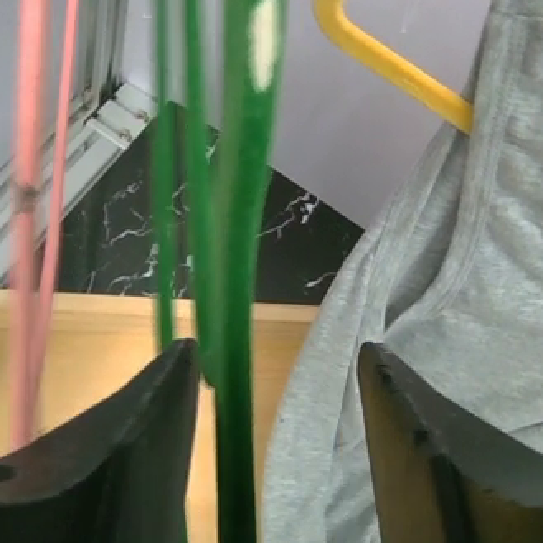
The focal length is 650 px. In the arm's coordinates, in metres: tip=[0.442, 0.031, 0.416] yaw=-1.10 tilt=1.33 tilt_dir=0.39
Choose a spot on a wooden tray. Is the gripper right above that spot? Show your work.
Wooden tray: pixel (101, 344)
Going straight down, the gripper lands at: (122, 513)
Gap right in the image ~ -0.033 m
Gap up in the image ~ 0.132 m
Image right, in the arm's axes = (cos(yaw), sin(yaw)) = (cos(-1.10), sin(-1.10)) = (0.454, -0.891)
Image up, in the arm's axes = (-sin(yaw), cos(yaw)) = (0.891, 0.454)
Move = gap right * image right + gap up * image up = -0.033 * (0.454, -0.891) + 0.132 * (0.891, 0.454) = (0.103, 0.089) m
Target = tip + move = (0.442, 0.031) + (0.103, 0.089) = (0.545, 0.120) m
Distance to move = sqrt(0.103**2 + 0.089**2) = 0.136 m
Lined up (within 0.02 m)? 0.136 >= 0.02, so no
